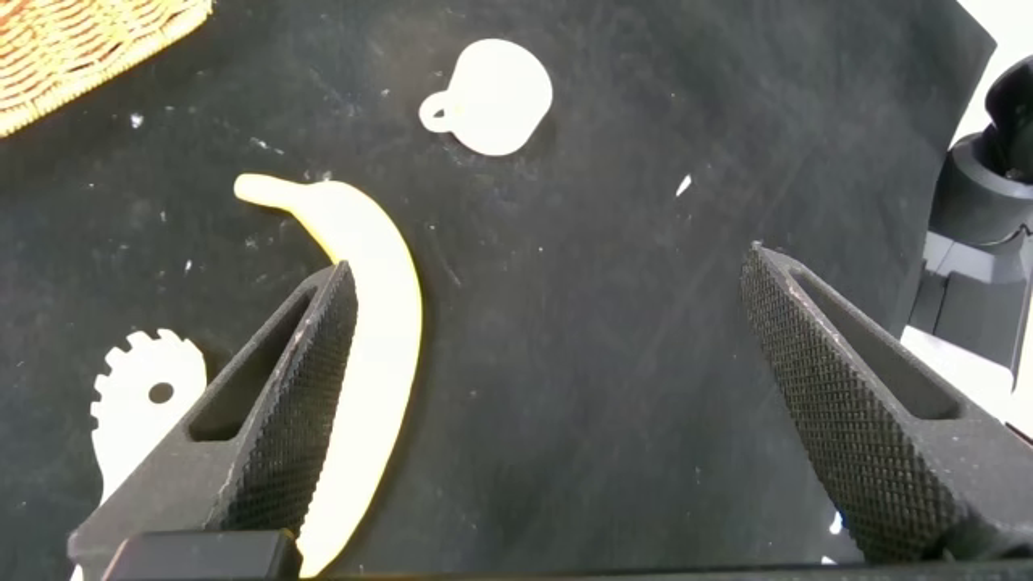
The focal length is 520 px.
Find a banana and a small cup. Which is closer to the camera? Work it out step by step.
Banana: at (334, 210), depth ≈ 24.5 cm
Small cup: at (493, 105), depth ≈ 27.9 cm
Depths: 24.5 < 27.9
Closer to the camera: banana
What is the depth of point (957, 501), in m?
0.064
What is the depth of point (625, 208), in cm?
33.3
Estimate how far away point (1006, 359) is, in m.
0.443
